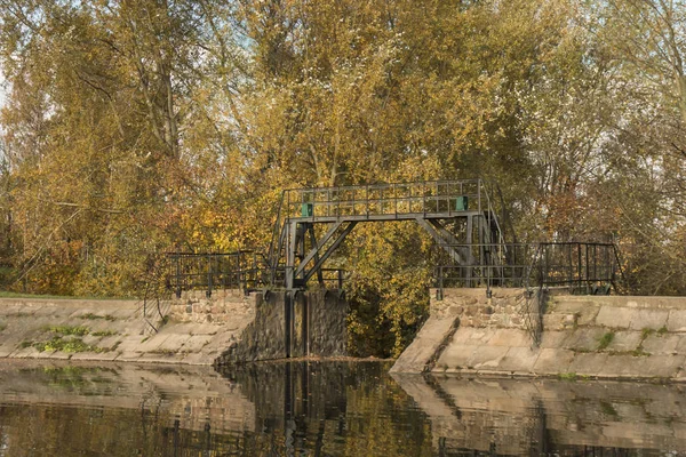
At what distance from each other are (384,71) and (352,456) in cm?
2174

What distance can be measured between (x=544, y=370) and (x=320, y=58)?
54.4ft

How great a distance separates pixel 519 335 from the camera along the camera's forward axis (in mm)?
21734

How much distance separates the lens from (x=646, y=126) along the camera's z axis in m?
26.4

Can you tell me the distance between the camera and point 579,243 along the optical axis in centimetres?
2236

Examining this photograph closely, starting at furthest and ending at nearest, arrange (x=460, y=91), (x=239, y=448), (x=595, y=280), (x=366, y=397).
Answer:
1. (x=460, y=91)
2. (x=595, y=280)
3. (x=366, y=397)
4. (x=239, y=448)

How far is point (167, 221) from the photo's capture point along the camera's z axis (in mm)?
32625

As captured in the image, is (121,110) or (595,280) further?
(121,110)

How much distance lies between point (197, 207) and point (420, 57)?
392 inches

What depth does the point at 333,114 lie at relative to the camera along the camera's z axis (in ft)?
102

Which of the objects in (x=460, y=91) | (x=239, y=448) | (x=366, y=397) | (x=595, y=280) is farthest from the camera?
(x=460, y=91)

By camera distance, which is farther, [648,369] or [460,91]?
[460,91]

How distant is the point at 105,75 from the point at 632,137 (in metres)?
20.1

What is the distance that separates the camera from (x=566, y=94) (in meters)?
34.5

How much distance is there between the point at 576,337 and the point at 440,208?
1211 cm

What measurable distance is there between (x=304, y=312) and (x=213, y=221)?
239 inches

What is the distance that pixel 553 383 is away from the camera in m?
19.2

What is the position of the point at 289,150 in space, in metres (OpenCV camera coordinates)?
(-1.66, -2.45, 31.41)

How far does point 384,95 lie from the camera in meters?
34.3

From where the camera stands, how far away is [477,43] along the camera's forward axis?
35469mm

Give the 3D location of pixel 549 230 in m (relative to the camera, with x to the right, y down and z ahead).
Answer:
(7.17, 0.06, 34.91)

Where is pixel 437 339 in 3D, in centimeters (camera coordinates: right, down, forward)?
(209, 247, 2223)

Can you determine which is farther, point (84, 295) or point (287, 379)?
point (84, 295)
